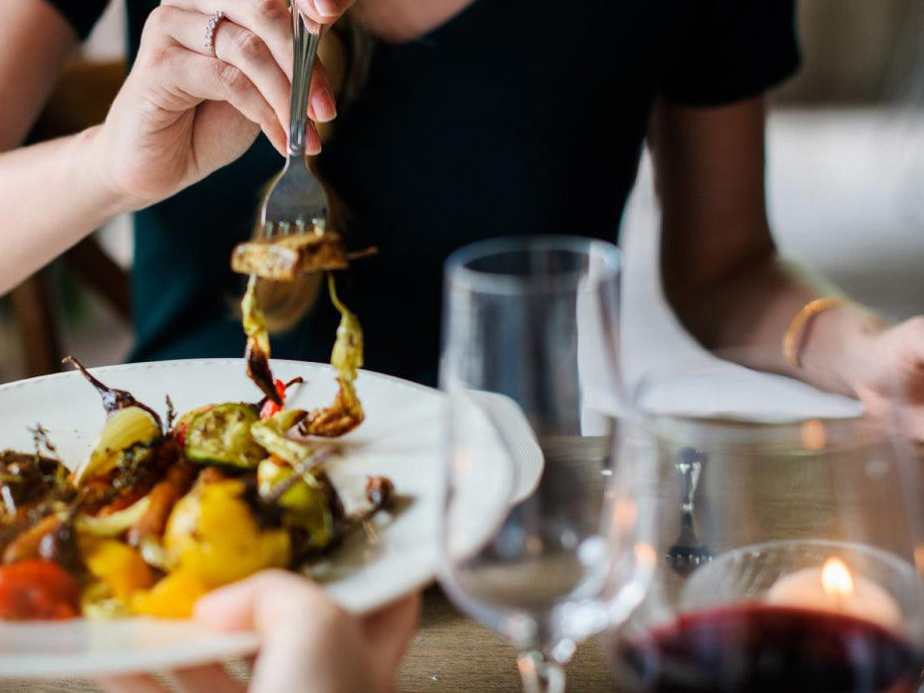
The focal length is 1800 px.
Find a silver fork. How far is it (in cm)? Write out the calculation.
Pixel: (296, 177)
Opposite edges: (294, 232), (298, 9)
Apparent size = √((298 − 294)² + (232 − 9)²) = 223 px
True size ≈ 10.8 cm
Distance = focal length × true size / apparent size = 1800 × 10.8 / 223 = 87.2 cm
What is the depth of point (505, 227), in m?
1.299
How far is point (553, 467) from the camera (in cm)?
64.6
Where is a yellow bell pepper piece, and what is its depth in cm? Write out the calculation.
Pixel: (222, 536)
Opposite edges: (171, 514), (290, 562)
Apparent size = √((290 − 171)² + (562 − 514)²) = 128 px
True size ≈ 5.1 cm
Distance = focal length × true size / apparent size = 1800 × 5.1 / 128 = 71.7 cm
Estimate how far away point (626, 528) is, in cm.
62.5
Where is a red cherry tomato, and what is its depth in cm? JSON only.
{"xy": [31, 592], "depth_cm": 70.2}
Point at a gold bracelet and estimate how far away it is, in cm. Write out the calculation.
Pixel: (802, 324)
Opposite edges: (783, 355), (827, 297)
Apparent size = √((827 − 783)² + (355 − 297)²) = 73 px
True size ≈ 4.8 cm
Distance = focal length × true size / apparent size = 1800 × 4.8 / 73 = 118.4 cm
